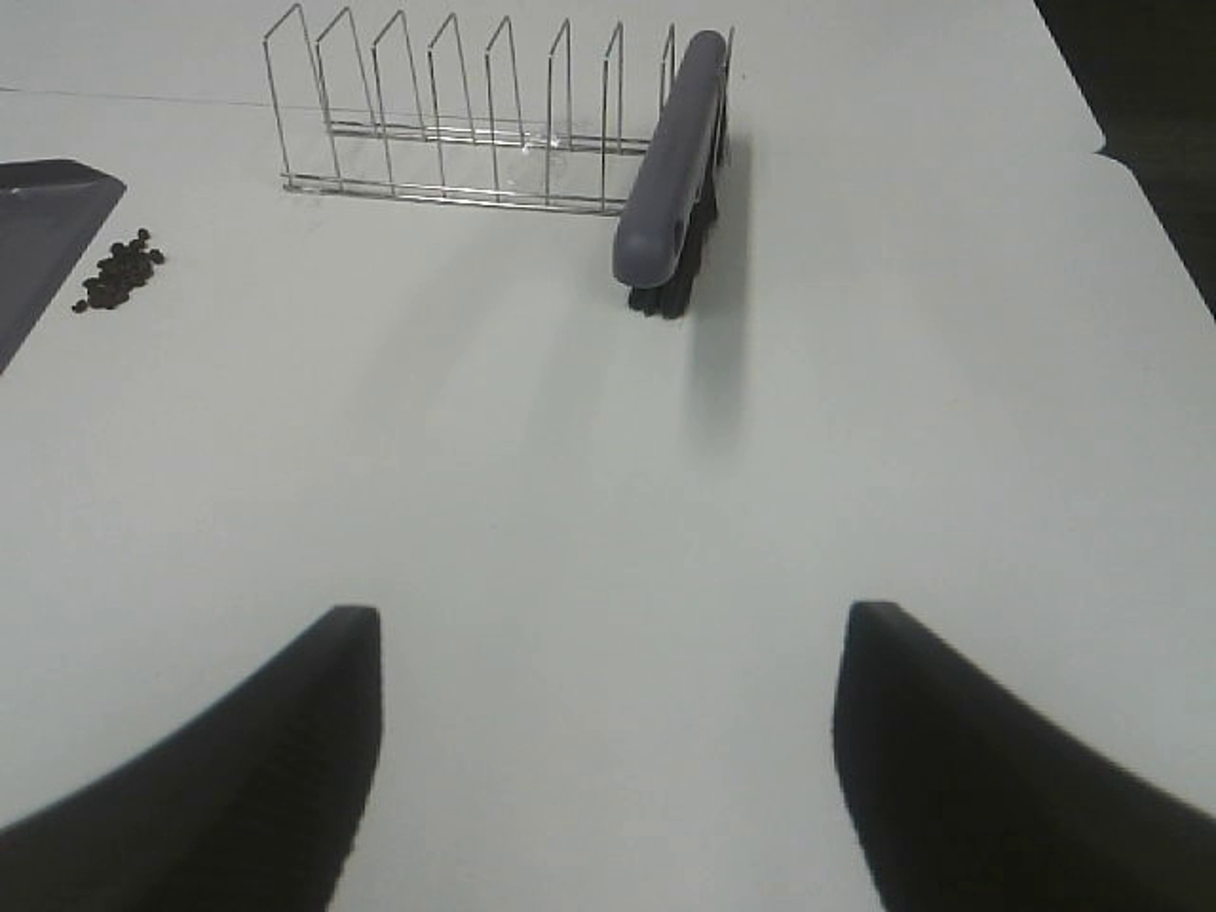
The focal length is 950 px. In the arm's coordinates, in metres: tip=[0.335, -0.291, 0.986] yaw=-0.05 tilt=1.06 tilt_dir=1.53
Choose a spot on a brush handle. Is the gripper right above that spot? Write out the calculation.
Brush handle: at (673, 185)
Where the gripper would land: below the picture
Gap right in the picture ~ 0.033 m
Gap up in the picture ~ 0.302 m
Picture right, in the arm's axes = (cos(yaw), sin(yaw)) = (cos(-0.05), sin(-0.05)) = (0.999, -0.050)
Picture up, in the arm's axes = (-sin(yaw), cos(yaw)) = (0.050, 0.999)
Move = gap right * picture right + gap up * picture up = 0.033 * (0.999, -0.050) + 0.302 * (0.050, 0.999) = (0.048, 0.300) m
New position = tip + move = (0.335, -0.291) + (0.048, 0.300) = (0.383, 0.009) m
Length of the move = sqrt(0.048**2 + 0.300**2) = 0.304 m
Lined up (within 0.02 m)? 0.304 >= 0.02, so no
